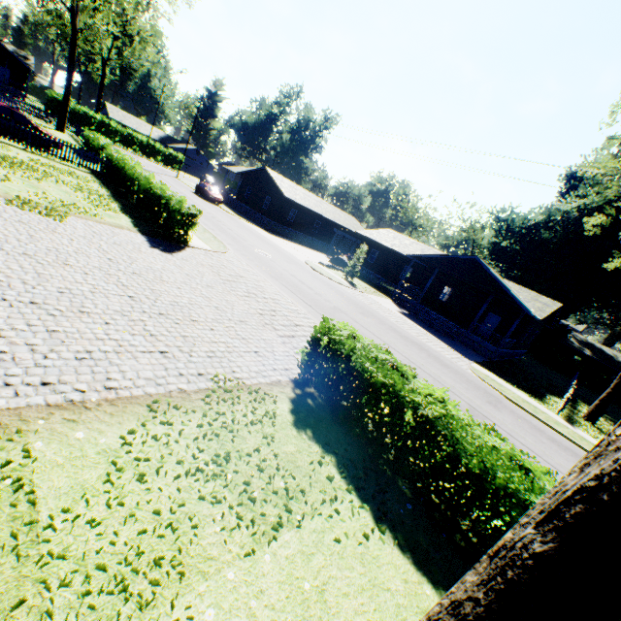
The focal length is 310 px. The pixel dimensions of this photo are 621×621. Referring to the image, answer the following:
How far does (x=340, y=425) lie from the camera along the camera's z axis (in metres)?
7.09

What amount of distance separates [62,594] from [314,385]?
557 centimetres

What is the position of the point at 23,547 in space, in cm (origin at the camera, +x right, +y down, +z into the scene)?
(-270, 223, 292)

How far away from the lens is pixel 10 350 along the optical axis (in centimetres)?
487

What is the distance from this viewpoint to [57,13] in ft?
196

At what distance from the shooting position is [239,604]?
129 inches

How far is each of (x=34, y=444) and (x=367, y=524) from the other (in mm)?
4751

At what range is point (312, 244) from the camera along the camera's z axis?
49.2m

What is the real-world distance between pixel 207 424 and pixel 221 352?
8.26ft

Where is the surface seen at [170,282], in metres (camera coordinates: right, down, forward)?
(-4.55, -0.90, 10.07)

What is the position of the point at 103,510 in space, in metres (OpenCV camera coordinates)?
(-2.32, 2.25, 3.48)

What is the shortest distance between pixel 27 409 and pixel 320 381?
5168 mm

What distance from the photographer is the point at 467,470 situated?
17.3 feet

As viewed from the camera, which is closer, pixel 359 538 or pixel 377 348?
pixel 359 538

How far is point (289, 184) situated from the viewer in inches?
1673

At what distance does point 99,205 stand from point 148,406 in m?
13.4

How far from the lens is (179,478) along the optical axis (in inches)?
166

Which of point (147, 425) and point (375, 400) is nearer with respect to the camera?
point (147, 425)

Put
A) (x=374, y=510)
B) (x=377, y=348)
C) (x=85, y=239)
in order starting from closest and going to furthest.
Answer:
(x=374, y=510) → (x=377, y=348) → (x=85, y=239)

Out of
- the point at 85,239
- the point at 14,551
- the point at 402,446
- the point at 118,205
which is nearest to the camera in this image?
the point at 14,551

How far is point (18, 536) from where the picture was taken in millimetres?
2980

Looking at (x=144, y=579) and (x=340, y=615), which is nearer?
(x=144, y=579)

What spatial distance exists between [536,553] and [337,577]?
2973 mm
